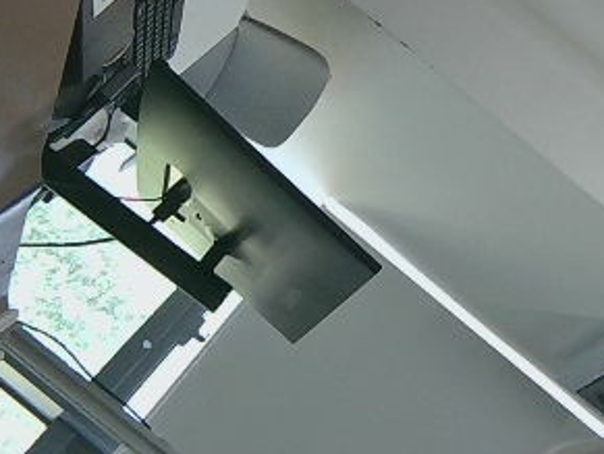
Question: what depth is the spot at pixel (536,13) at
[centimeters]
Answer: About 247.0 cm

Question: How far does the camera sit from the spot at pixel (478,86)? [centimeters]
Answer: About 235.3 cm

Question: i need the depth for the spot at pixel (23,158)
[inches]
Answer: About 38.8 in

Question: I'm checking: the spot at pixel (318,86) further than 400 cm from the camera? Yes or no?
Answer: No

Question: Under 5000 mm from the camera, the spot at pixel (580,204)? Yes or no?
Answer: Yes

